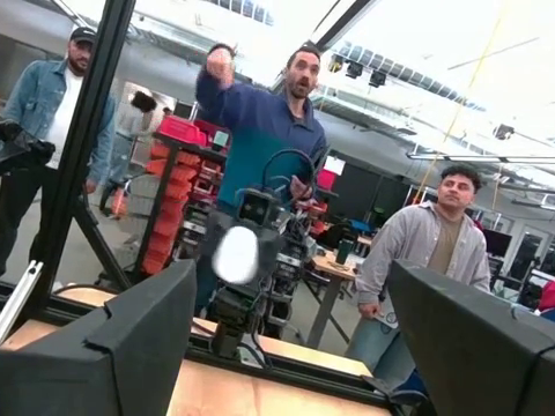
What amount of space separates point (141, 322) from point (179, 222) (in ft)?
8.668

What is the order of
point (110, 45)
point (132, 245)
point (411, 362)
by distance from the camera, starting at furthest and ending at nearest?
point (132, 245) > point (411, 362) > point (110, 45)

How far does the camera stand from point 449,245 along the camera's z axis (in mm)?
1860

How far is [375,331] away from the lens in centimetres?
197.4

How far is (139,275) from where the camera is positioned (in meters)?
2.602

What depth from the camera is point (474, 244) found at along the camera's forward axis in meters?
1.941

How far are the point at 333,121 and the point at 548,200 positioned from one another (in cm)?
300.2

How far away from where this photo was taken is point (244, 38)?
450.7 centimetres

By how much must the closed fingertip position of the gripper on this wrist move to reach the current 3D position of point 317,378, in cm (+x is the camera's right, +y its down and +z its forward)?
(7.7, 32.9, 65.1)

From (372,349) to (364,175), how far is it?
3.260 metres

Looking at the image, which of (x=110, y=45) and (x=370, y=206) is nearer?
(x=110, y=45)

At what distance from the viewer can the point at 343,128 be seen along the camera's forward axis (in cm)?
513.2

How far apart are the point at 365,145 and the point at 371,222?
3.506ft

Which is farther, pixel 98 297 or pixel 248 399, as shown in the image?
pixel 98 297

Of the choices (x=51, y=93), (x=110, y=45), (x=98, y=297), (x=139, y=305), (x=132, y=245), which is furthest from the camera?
(x=132, y=245)

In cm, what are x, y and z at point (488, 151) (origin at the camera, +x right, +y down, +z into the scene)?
(281.5, -75.0, 512.8)

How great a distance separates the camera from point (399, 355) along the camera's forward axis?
204.0cm

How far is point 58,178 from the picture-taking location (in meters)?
0.602

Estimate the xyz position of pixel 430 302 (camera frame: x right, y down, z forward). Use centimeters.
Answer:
(3.4, 2.1, 8.5)

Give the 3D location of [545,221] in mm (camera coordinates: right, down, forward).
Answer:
(3481, 174, 5025)

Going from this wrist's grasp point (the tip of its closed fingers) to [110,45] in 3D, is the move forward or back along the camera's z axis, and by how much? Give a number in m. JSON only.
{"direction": "forward", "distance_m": 0.480}

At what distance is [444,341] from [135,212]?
2868 mm

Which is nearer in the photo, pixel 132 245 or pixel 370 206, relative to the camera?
pixel 132 245

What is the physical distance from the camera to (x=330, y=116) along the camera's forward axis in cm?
512.6

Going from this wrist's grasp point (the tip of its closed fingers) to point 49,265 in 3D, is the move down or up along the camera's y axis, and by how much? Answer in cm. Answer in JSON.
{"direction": "down", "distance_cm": 8.1}

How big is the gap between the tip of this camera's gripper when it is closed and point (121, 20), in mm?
631
